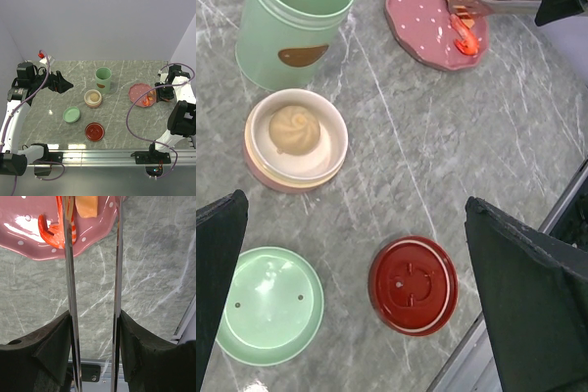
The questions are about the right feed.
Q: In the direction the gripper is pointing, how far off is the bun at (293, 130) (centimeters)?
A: 21.6cm
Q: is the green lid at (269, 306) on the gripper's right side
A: no
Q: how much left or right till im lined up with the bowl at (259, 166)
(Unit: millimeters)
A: 115mm left
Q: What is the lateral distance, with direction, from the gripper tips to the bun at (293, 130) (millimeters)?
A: 83mm left
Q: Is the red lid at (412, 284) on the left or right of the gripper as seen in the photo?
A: right
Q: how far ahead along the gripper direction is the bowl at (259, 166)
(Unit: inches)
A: 6.7in
